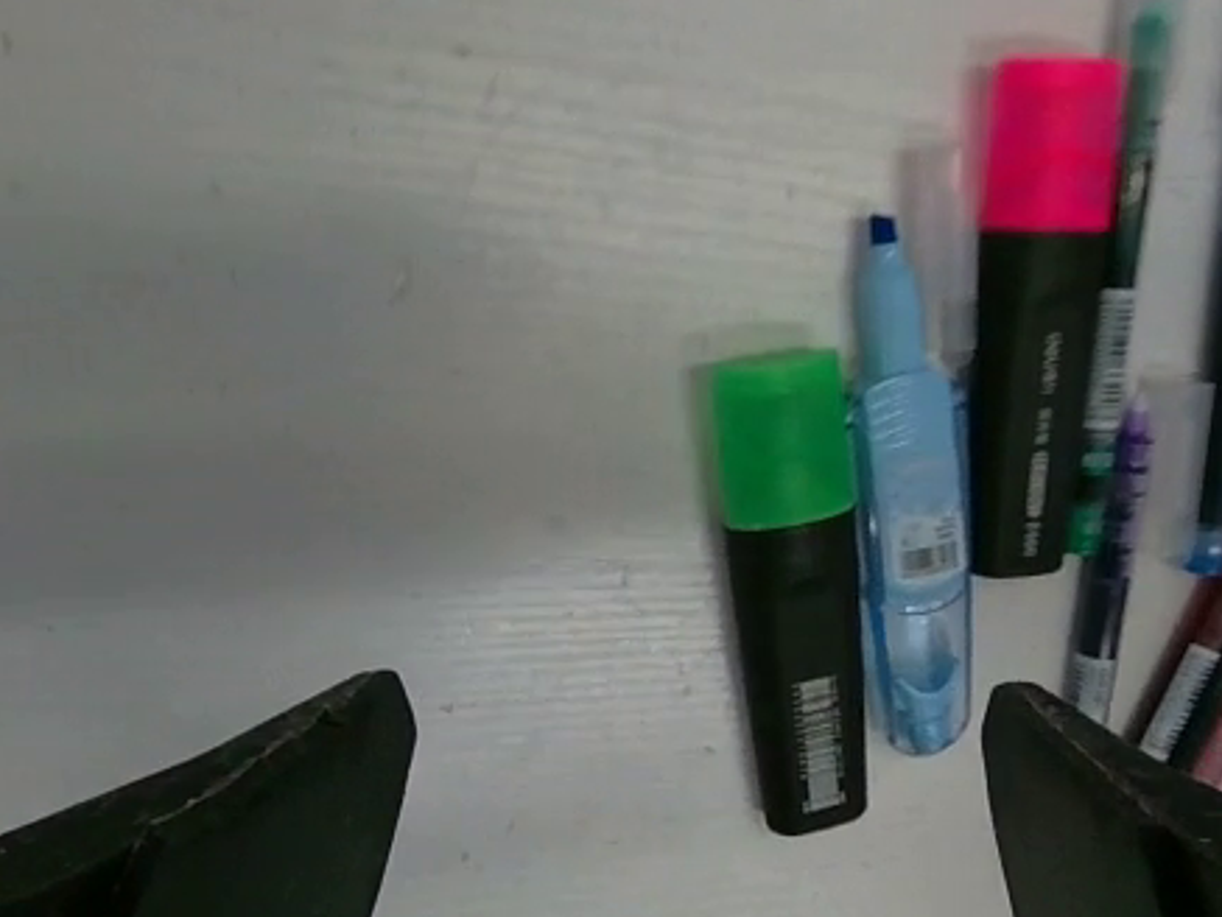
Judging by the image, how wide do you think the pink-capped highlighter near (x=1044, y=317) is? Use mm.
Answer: Around 25 mm across.
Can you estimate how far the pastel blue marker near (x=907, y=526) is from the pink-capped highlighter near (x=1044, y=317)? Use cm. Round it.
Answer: Around 5 cm.
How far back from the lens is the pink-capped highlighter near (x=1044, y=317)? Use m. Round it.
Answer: Roughly 0.22 m.
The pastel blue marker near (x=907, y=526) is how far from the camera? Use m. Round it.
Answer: The depth is 0.23 m.
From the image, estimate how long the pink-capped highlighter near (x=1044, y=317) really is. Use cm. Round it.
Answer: About 10 cm.
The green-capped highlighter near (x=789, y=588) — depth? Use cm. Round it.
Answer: Roughly 22 cm.
